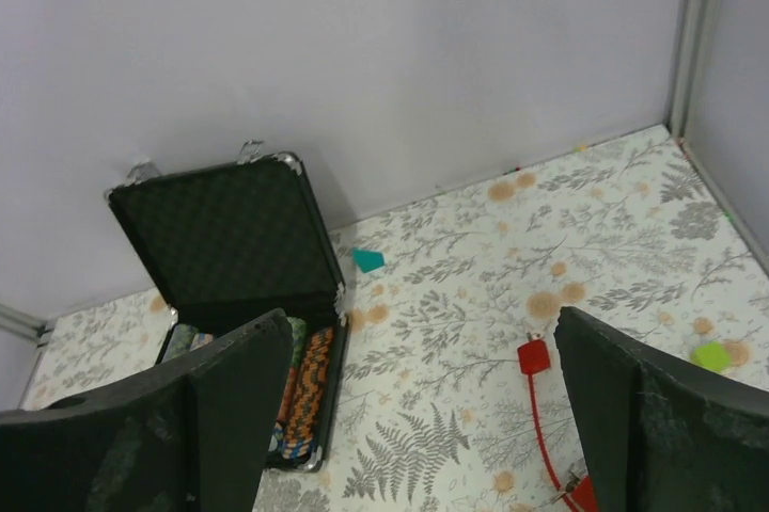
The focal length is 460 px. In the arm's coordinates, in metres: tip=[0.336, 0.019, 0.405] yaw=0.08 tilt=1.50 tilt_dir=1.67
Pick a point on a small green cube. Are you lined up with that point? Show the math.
Small green cube: at (709, 356)
Where the gripper would land if lowered vertically: (551, 499)
Gap right in the image ≈ 0.179 m
Gap up in the image ≈ 0.119 m
Image right, in the arm's axes = (cos(yaw), sin(yaw)) = (cos(0.08), sin(0.08)) = (0.997, 0.080)
Image up, in the arm's axes = (-sin(yaw), cos(yaw)) = (-0.080, 0.997)
Move = gap right * image right + gap up * image up = 0.179 * (0.997, 0.080) + 0.119 * (-0.080, 0.997) = (0.169, 0.133) m
Target = tip + move = (0.336, 0.019) + (0.169, 0.133) = (0.505, 0.152) m
Length of the move = sqrt(0.169^2 + 0.133^2) = 0.215 m
Lined up (within 0.02 m)? 0.215 >= 0.02, so no
